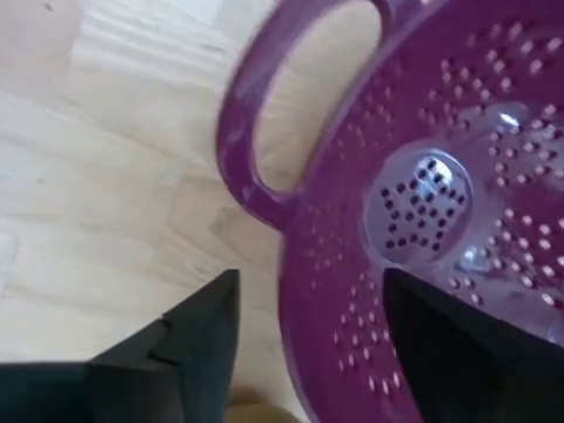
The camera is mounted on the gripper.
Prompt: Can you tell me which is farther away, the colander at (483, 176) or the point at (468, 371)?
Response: colander at (483, 176)

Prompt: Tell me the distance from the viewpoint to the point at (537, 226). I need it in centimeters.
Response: 14.9

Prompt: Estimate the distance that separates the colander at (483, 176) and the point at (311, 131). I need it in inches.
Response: 2.7

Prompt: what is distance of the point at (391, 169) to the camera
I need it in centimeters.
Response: 14.3

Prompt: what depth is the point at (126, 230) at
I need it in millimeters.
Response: 149

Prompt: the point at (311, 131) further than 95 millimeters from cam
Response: Yes.

